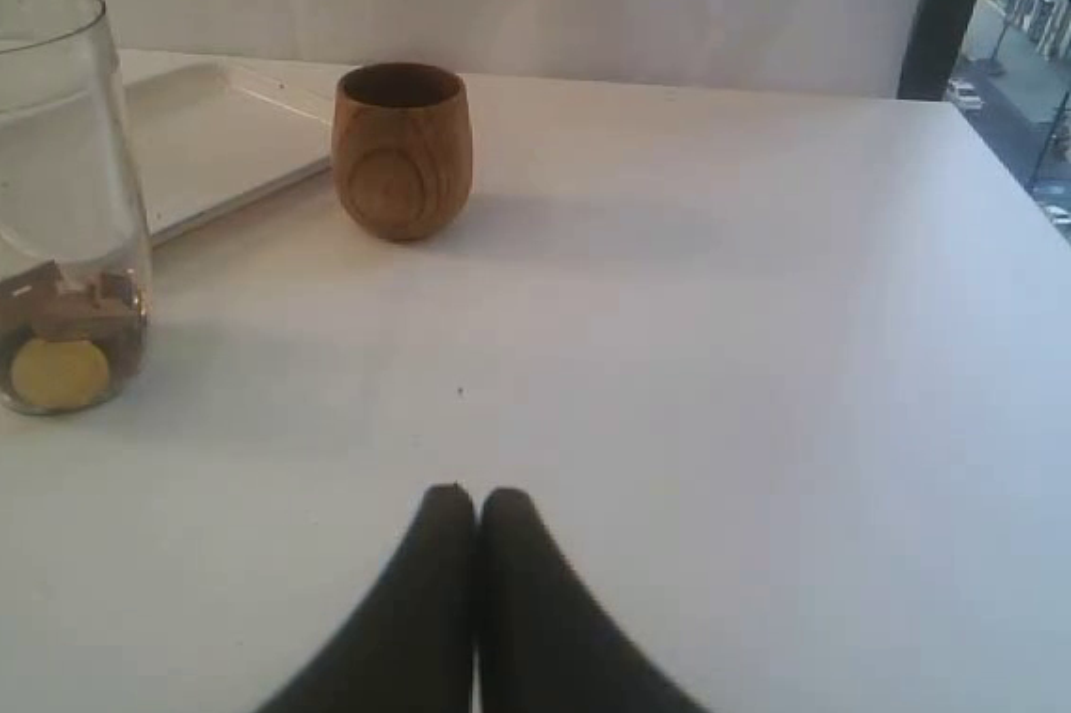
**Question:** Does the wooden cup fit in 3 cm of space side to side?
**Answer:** no

